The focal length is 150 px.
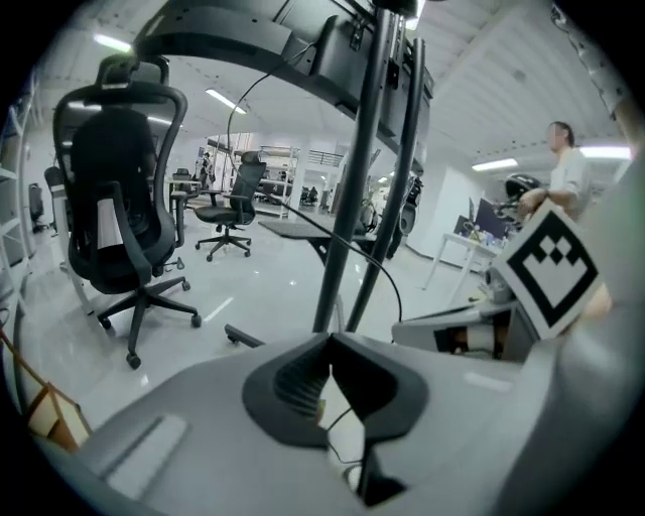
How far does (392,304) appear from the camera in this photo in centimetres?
127.7

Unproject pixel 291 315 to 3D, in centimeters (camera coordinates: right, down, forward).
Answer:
(-21.5, 36.1, 91.1)

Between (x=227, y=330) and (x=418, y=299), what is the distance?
1.72m

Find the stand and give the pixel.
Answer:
(343,233)

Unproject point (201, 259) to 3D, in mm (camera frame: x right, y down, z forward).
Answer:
(-1198, 10, 1225)

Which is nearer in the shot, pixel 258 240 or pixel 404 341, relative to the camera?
pixel 404 341

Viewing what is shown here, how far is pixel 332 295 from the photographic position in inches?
15.59

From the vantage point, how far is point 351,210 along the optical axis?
31.8 cm

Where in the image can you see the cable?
(399, 301)

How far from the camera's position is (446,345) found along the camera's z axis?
96 mm

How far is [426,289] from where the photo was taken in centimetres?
174.8

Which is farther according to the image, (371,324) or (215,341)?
(371,324)

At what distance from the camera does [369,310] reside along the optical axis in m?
1.14

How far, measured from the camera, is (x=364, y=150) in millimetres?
272

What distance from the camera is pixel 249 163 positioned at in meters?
1.44

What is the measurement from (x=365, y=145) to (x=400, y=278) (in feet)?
6.31

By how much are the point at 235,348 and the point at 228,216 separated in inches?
44.41

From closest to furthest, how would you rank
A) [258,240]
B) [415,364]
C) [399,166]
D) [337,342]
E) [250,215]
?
[415,364] < [337,342] < [399,166] < [250,215] < [258,240]

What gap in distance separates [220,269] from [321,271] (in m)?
0.96
